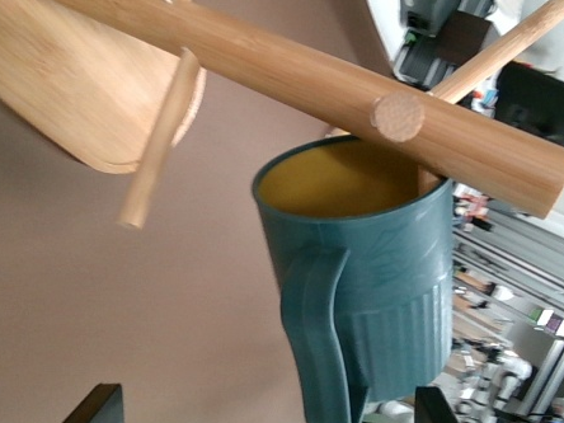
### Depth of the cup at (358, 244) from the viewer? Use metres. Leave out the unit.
0.170

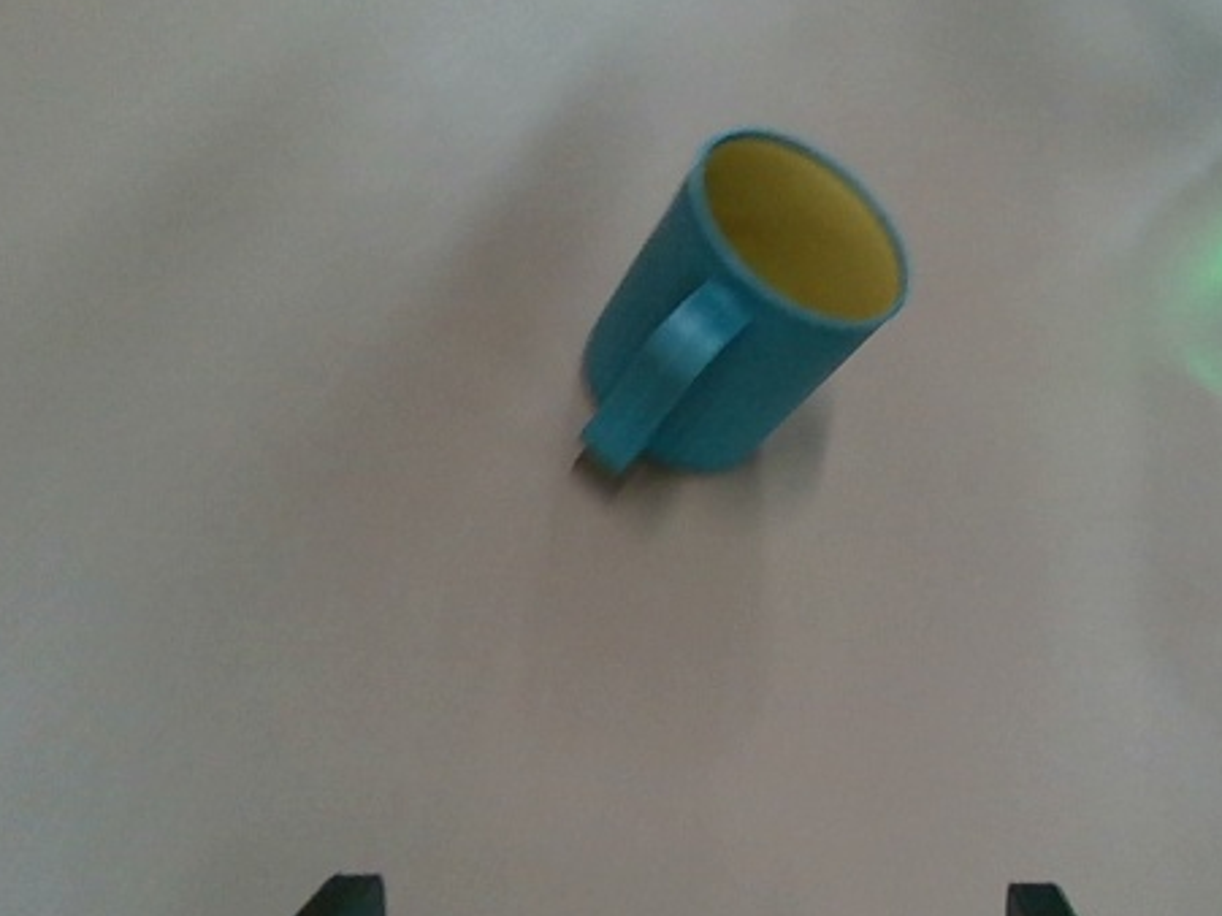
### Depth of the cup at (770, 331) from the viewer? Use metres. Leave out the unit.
0.316

